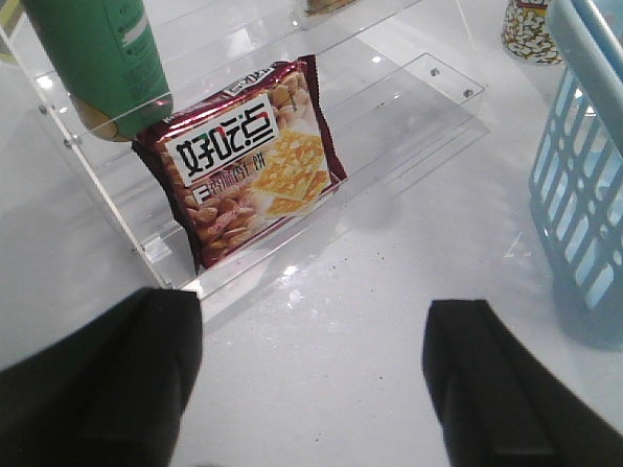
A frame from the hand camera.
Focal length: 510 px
Question: Tell me which of the spot at pixel [293, 285] and the spot at pixel [437, 381] sits nearer to the lens.
Answer: the spot at pixel [437, 381]

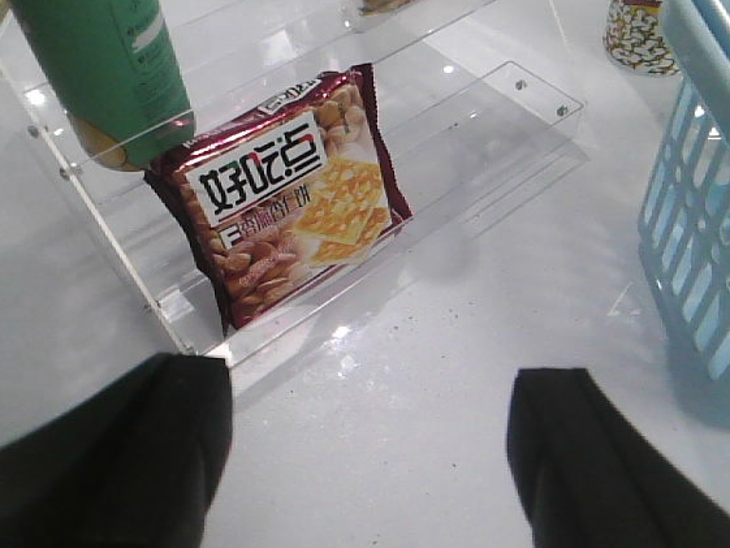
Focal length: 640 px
Question: Tell me which of the spot at pixel [24, 401] and the spot at pixel [33, 141] sits nearer to the lens.
Answer: the spot at pixel [24, 401]

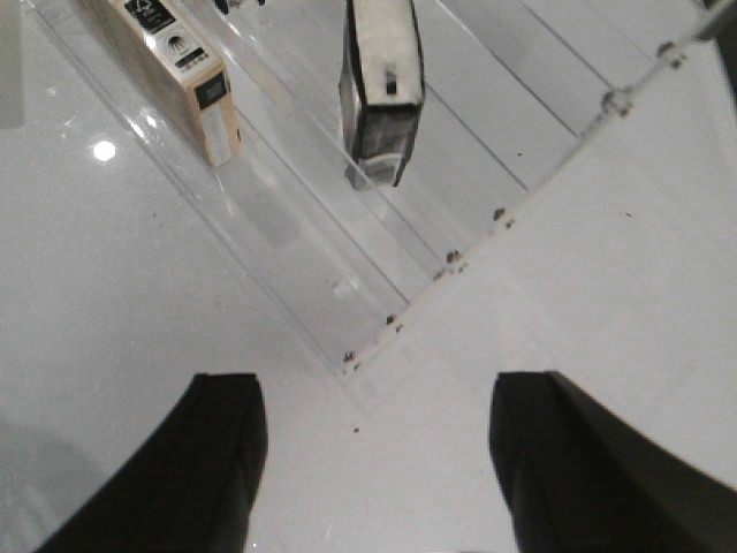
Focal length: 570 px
Question: Tell me which of the spot at pixel [446, 136] and the spot at pixel [395, 423] sits nearer to the lens.
Answer: the spot at pixel [395, 423]

